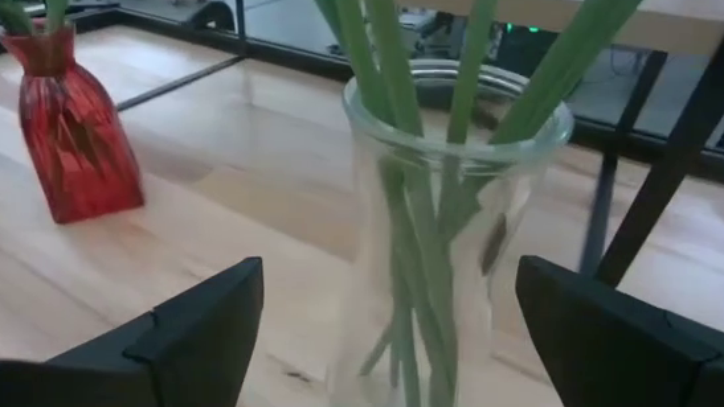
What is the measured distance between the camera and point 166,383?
61 mm

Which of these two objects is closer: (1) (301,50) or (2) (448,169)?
(2) (448,169)

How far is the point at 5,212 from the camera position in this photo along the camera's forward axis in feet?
0.870

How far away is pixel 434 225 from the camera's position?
92mm

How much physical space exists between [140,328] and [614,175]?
1.174 ft

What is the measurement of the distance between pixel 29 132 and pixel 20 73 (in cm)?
29.0

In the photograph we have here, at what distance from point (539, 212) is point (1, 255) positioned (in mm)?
330

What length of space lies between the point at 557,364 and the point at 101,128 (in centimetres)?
25.7

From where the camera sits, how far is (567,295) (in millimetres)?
87

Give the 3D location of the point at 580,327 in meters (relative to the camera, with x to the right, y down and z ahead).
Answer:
(0.042, 0.024, 0.083)

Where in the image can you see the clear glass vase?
(449,245)

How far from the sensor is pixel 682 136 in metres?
0.155

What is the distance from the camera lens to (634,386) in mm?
70

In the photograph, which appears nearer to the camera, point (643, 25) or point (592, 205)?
point (643, 25)

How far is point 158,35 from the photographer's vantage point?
55.6 centimetres

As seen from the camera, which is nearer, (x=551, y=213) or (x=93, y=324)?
(x=93, y=324)

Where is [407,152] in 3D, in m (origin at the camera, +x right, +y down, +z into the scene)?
(0.008, -0.009, 0.079)

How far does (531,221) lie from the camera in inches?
11.30
